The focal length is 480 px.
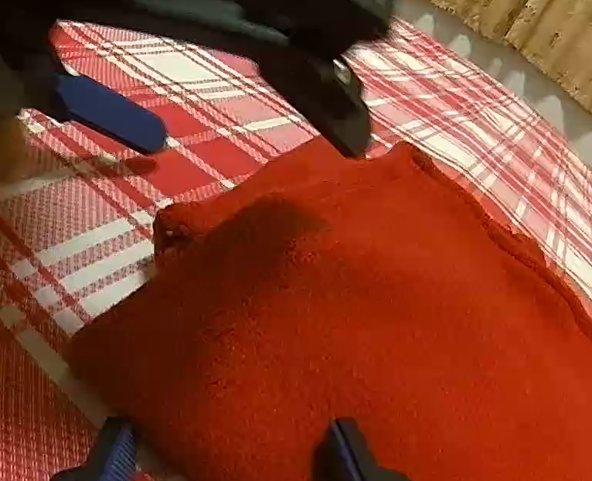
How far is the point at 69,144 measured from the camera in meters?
0.18

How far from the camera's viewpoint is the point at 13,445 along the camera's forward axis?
0.09 metres

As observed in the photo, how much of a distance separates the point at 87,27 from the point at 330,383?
1.000ft

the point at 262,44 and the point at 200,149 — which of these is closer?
the point at 262,44

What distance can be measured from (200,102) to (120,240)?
0.14 metres

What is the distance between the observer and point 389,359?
140 mm

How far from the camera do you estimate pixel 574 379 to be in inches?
8.06

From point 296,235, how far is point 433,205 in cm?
11.8

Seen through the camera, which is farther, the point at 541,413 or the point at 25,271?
the point at 541,413

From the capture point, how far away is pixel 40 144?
176 millimetres

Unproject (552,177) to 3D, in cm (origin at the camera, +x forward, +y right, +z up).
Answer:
(57.2, 34.7, 9.4)

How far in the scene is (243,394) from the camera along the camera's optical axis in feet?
0.37

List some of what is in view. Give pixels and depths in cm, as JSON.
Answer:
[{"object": "red garment", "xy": [415, 361], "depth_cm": 14.6}]

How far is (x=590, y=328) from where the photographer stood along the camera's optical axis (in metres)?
0.25

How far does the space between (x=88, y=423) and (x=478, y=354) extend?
13.7 cm

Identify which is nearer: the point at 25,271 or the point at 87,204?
the point at 25,271

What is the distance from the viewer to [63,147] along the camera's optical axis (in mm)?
182

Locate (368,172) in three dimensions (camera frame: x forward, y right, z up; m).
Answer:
(0.235, 0.036, 0.034)
